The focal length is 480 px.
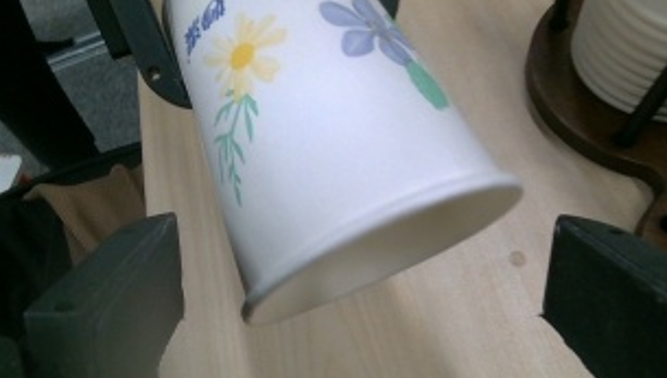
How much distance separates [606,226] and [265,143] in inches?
2.55

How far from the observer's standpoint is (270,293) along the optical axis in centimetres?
8.1

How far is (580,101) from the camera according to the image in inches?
7.89

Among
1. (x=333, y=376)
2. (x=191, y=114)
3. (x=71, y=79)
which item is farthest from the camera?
(x=71, y=79)

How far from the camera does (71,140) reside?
0.443 metres

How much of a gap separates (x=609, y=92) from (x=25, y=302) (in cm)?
32.9

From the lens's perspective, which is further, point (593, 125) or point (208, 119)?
point (593, 125)

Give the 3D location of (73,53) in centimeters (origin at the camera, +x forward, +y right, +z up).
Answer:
(127.6, -70.4, 36.7)

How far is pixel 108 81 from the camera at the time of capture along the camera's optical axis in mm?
1208

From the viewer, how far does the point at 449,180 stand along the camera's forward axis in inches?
3.05

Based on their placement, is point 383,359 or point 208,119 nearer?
point 208,119

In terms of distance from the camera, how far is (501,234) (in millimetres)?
190

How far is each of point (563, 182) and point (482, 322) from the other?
0.223 ft

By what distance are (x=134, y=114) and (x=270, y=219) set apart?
3.869 feet

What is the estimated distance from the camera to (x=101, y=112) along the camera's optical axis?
1.167 metres

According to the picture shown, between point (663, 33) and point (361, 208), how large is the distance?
0.469 feet

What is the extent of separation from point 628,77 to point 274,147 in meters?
0.157

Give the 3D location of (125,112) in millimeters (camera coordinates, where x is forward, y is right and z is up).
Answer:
(1154, -508, 187)

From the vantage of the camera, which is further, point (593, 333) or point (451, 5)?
point (451, 5)

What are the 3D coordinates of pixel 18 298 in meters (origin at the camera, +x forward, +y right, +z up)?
(0.282, -0.193, -0.067)

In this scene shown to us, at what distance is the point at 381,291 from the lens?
0.187 metres

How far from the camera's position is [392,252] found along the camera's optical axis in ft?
0.415

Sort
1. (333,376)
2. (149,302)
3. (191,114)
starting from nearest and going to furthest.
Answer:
1. (149,302)
2. (333,376)
3. (191,114)
